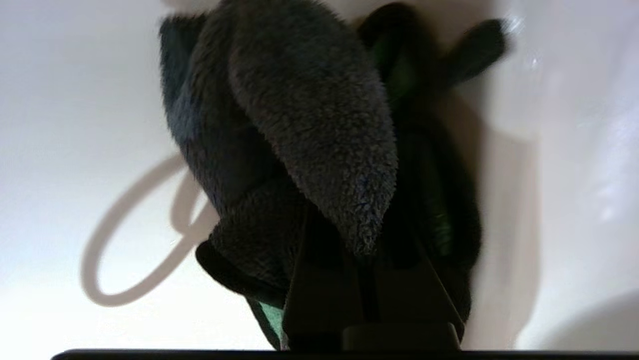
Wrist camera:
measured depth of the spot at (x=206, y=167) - 0.12 m.
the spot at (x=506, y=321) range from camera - 0.24 m.
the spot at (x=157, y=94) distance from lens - 0.13 m.
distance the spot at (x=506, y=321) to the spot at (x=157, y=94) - 0.27 m.
